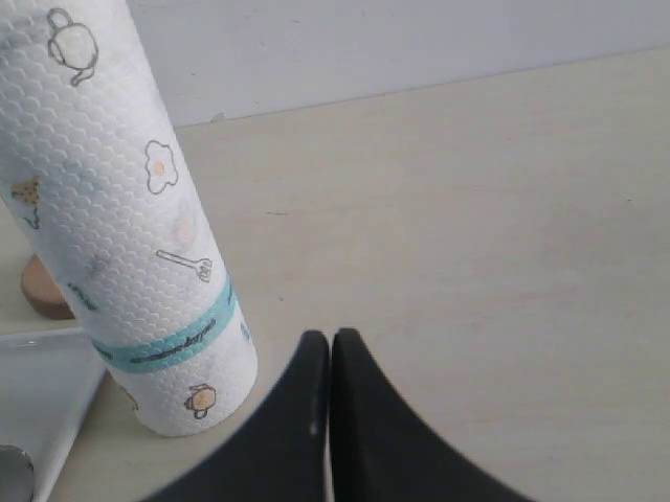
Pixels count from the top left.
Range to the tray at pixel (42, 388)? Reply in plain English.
The distance between the lens and the tray at pixel (42, 388) is 36.2 cm.
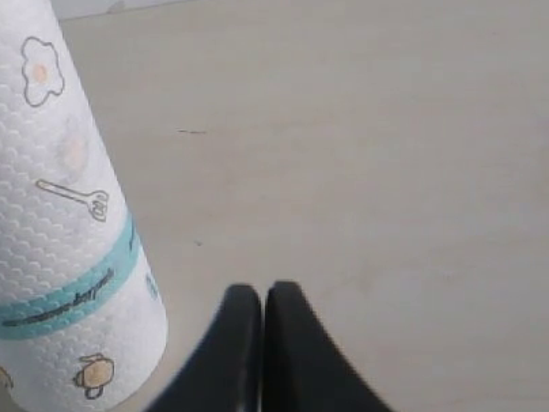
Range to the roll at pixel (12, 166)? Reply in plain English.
The distance between the lens and the roll at pixel (12, 166) is 23.6 cm.
